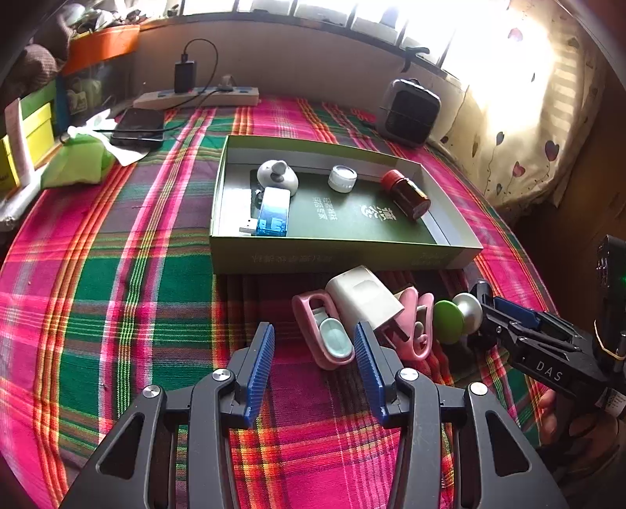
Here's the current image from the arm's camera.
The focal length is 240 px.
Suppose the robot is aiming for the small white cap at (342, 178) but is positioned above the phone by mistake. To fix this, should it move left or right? Right.
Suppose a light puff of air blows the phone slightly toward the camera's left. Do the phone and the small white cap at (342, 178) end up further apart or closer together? Further apart.
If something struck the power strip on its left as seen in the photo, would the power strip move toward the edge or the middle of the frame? The middle.
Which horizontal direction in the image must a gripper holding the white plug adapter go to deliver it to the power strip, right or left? Left.
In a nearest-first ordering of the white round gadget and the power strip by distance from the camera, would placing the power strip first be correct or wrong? Wrong.
